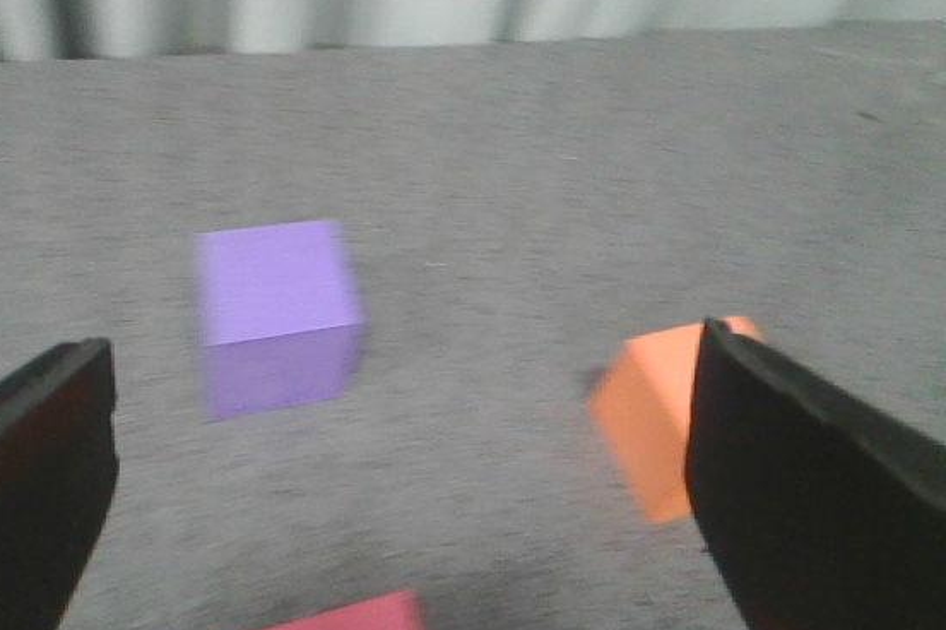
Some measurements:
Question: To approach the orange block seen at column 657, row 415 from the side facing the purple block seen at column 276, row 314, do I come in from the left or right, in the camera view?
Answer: left

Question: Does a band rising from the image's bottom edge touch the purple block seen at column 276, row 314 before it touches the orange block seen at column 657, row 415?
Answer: no

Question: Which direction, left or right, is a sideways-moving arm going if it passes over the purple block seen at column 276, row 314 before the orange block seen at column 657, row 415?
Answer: right

